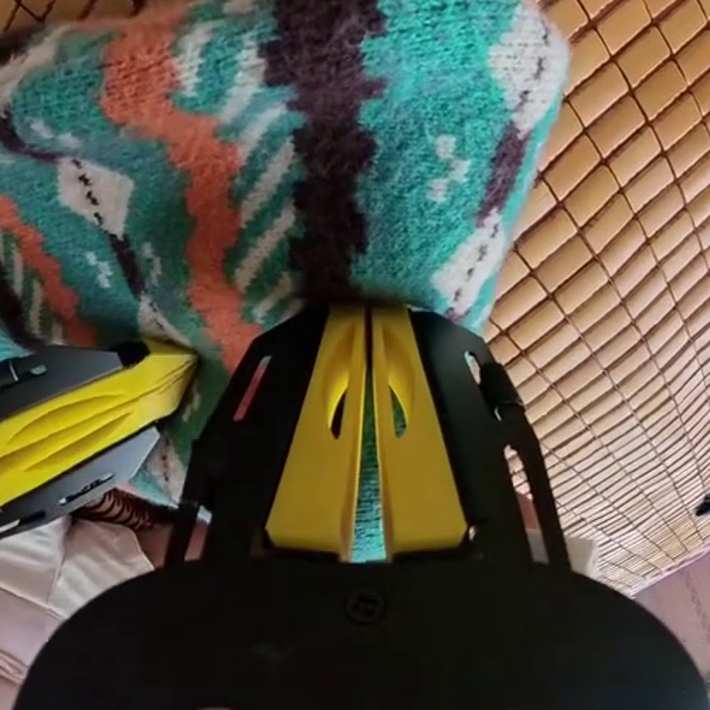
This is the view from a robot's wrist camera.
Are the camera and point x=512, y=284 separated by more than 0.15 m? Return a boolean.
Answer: true
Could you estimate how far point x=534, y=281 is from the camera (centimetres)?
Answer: 21.0
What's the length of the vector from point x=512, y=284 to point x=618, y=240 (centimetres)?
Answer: 7.2
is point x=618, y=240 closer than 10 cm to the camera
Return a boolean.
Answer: false
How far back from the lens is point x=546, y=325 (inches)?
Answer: 9.0
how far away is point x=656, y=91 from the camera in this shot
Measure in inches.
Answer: 5.7
